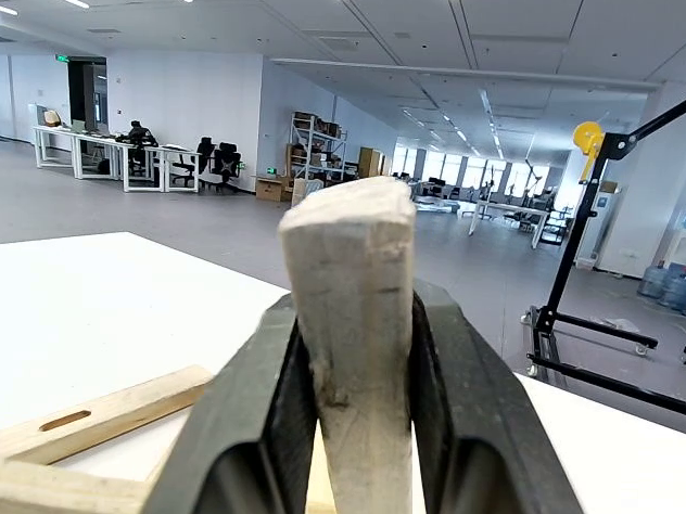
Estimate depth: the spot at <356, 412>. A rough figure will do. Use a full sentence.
From the lens, the spot at <356, 412> is about 7 centimeters away.

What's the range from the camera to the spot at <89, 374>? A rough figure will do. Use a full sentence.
From the viewpoint of this photo, the spot at <89, 374> is 31 centimeters away.

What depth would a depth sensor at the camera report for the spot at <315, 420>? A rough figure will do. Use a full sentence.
Relative to the camera, the spot at <315, 420> sits at a depth of 8 centimeters.

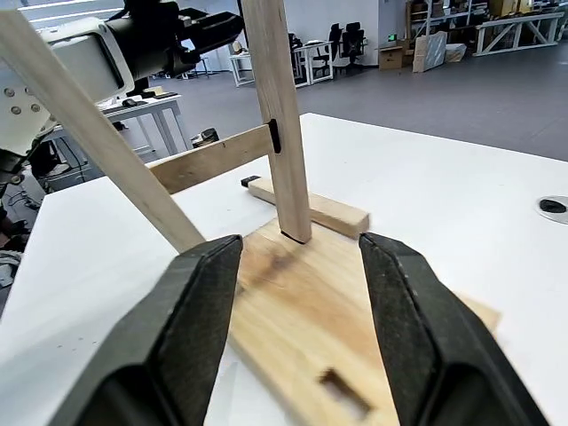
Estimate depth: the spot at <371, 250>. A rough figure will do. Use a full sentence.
From the lens, the spot at <371, 250> is about 9 centimeters away.

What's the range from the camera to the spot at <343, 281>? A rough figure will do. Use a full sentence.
From the viewpoint of this photo, the spot at <343, 281> is 26 centimeters away.

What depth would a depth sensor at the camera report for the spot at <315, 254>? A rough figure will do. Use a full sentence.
Relative to the camera, the spot at <315, 254> sits at a depth of 29 centimeters.

